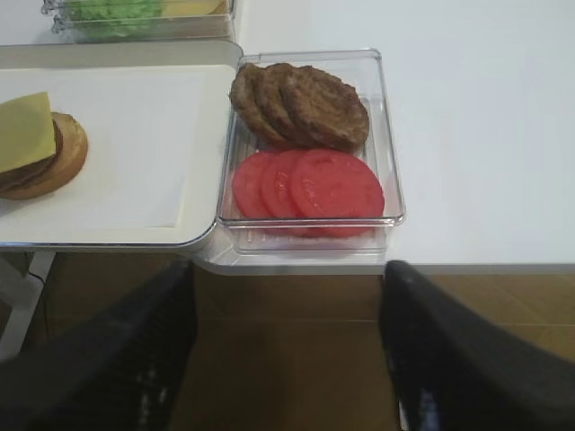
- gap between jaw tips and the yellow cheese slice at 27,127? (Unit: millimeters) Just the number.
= 349
